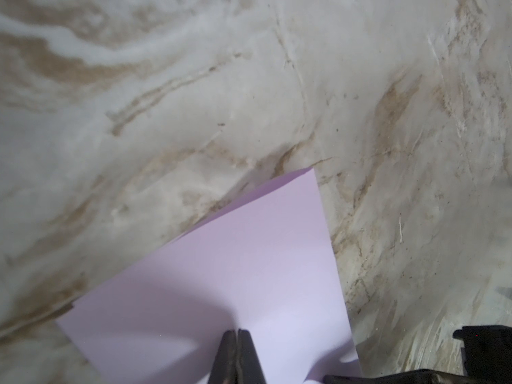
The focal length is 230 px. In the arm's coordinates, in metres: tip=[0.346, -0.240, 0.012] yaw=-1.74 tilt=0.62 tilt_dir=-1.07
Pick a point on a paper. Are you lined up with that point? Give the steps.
Paper: pixel (248, 273)
Spot straight below the gripper: (231, 342)
Error right in the image ≈ 0.006 m
Error up in the image ≈ 0.027 m
Image right, in the arm's axes = (cos(yaw), sin(yaw)) = (cos(-1.74), sin(-1.74)) = (-0.168, -0.986)
Image up, in the arm's axes = (-sin(yaw), cos(yaw)) = (0.986, -0.168)
Move = error right · image right + error up · image up = 0.006 · (-0.168, -0.986) + 0.027 · (0.986, -0.168) = (0.026, -0.010) m
New position = tip + move = (0.346, -0.240) + (0.026, -0.010) = (0.372, -0.250) m
Length of the move = √(0.026² + (-0.010)²) = 0.028 m
Lined up (within 0.02 m)? 0.028 ≥ 0.02, so no
